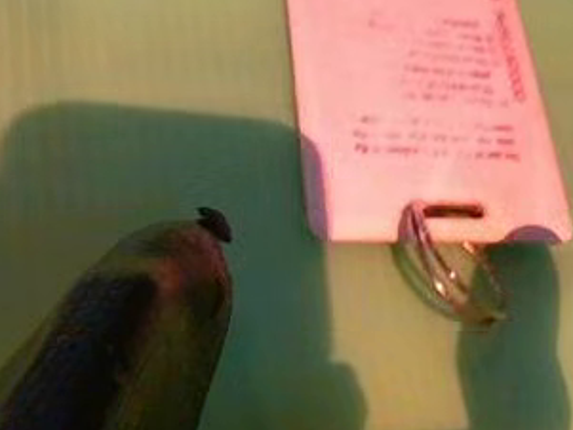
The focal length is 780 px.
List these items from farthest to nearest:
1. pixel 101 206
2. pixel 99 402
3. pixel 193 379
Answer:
pixel 101 206 > pixel 193 379 > pixel 99 402

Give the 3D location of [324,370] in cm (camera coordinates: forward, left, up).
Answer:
(12.5, -0.6, -2.5)

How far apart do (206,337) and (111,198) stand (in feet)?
0.118

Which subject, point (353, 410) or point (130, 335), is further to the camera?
point (353, 410)

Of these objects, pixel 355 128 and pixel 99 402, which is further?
pixel 355 128

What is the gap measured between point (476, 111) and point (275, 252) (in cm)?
4.7

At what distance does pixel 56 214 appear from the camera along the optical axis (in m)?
0.121

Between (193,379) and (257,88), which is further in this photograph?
(257,88)

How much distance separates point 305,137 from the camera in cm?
13.4

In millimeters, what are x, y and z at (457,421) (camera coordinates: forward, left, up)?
(130, -29, -35)

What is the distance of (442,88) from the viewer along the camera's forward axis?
0.466 feet

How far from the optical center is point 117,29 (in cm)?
13.4

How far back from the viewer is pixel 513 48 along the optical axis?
0.151 metres

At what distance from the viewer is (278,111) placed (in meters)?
0.137

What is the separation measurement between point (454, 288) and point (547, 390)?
1.01 inches

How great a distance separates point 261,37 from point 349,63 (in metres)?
0.017

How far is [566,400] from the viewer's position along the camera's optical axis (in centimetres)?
13.8

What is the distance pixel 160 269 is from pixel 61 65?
59 mm

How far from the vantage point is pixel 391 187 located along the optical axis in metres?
0.132

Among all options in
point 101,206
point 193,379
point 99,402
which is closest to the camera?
point 99,402

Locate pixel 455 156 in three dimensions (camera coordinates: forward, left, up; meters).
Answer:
(0.138, -0.031, 0.010)

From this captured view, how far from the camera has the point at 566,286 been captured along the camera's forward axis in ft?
0.478

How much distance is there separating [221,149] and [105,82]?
0.071 ft
